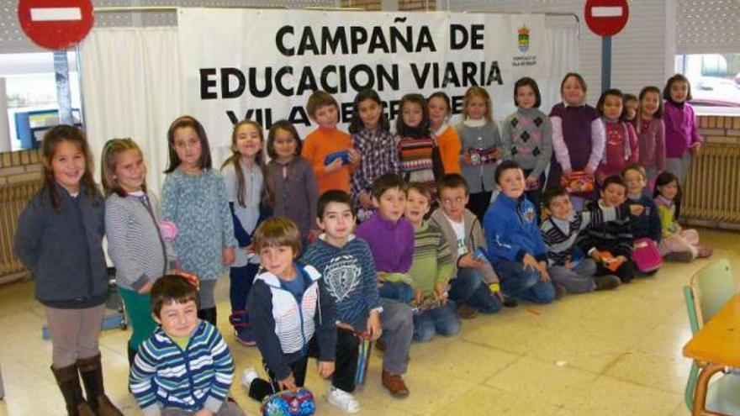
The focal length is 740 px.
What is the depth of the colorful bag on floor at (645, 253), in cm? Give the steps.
Endpoints: (647, 237), (647, 273)
True size ≈ 26.3 cm
Size in the image = 273 - 237 = 36 px
Distance = focal length · true size / size in the image = 740 · 26.3 / 36 = 540.6 cm
